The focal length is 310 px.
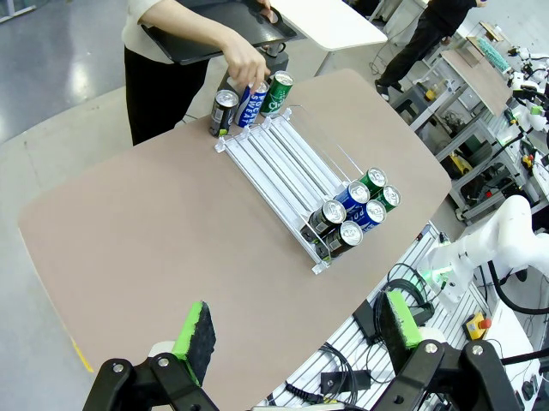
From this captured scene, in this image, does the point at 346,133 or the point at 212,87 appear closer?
the point at 346,133

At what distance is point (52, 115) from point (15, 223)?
736 mm

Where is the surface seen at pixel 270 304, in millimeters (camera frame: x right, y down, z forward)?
(-6, 193, 608)

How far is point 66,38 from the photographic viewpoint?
180.7 cm

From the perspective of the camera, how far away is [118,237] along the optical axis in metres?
0.557

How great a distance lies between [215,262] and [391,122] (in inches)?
31.23

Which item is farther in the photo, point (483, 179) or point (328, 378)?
point (483, 179)

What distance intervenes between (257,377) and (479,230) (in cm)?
77.1

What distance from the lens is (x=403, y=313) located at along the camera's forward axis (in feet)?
0.354

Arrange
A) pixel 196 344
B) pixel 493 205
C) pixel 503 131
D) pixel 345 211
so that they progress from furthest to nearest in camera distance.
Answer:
pixel 493 205
pixel 503 131
pixel 345 211
pixel 196 344

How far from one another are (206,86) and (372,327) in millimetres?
1843

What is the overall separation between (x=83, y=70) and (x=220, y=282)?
2027mm

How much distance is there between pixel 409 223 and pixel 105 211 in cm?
78.1

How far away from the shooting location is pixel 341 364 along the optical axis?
2.395ft

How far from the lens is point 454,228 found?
2370 mm

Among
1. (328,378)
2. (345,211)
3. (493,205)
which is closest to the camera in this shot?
(345,211)

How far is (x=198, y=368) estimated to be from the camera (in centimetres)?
10.9

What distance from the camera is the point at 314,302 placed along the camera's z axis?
64.1 centimetres

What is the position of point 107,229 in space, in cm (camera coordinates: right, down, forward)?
(-32.9, 4.0, 55.5)

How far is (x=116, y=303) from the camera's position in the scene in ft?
1.656

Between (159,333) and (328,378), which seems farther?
(328,378)

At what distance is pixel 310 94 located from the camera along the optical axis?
925 mm

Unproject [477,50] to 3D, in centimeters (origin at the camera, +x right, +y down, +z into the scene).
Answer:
(172.9, -134.3, 198.8)
